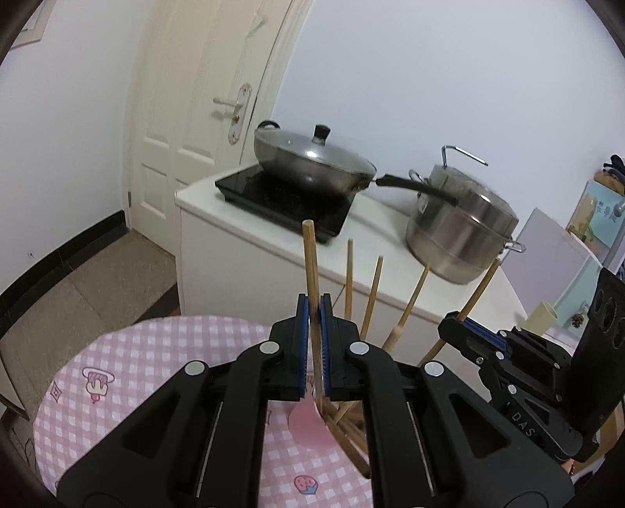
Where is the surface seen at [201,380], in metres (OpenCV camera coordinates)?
(-0.036, 0.044, 0.061)

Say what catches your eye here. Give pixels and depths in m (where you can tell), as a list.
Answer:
- round table [129, 364]: 0.218 m
- slanted stick [483, 287]
- cup [307, 426]: 0.193 m

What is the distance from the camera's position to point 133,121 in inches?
37.95

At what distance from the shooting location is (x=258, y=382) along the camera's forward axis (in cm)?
6.3

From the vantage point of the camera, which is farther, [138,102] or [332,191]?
[138,102]

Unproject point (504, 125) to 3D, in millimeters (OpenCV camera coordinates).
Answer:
(667, -406, 578)

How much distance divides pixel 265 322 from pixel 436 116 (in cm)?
80.7

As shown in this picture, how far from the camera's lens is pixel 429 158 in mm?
723

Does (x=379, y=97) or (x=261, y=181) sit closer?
(x=261, y=181)

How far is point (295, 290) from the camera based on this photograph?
471 millimetres

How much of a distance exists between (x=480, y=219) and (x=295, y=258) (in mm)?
402

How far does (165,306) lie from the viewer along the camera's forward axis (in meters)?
1.024

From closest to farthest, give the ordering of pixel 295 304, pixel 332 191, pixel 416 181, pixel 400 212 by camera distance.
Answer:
pixel 416 181 < pixel 295 304 < pixel 332 191 < pixel 400 212

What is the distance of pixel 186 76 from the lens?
78.9 cm

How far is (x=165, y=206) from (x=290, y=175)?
102.0 cm

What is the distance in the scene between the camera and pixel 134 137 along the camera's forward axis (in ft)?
3.316

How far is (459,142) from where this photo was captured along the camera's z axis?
66.3 centimetres

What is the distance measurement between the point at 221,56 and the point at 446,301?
3.757ft
